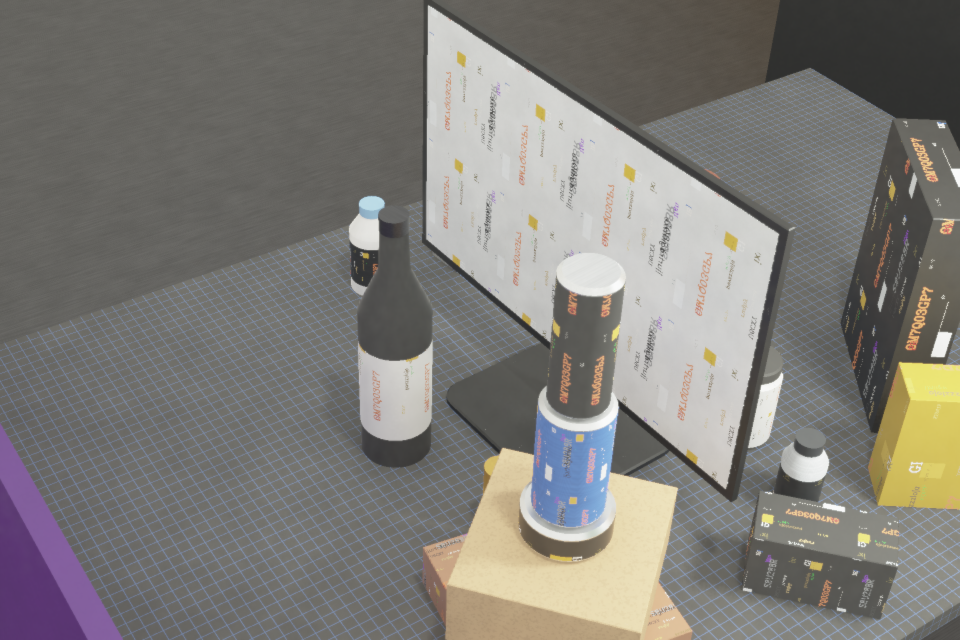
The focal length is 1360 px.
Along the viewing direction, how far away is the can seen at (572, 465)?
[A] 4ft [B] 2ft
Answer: A
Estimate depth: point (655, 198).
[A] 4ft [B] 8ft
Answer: A
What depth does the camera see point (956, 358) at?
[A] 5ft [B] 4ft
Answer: A
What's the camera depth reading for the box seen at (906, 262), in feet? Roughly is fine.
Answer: 5ft
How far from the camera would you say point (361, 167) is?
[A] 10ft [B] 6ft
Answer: A
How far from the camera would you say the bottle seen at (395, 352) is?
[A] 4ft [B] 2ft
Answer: A
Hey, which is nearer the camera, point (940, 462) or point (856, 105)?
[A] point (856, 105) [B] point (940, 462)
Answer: B
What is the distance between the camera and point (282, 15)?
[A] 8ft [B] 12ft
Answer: B
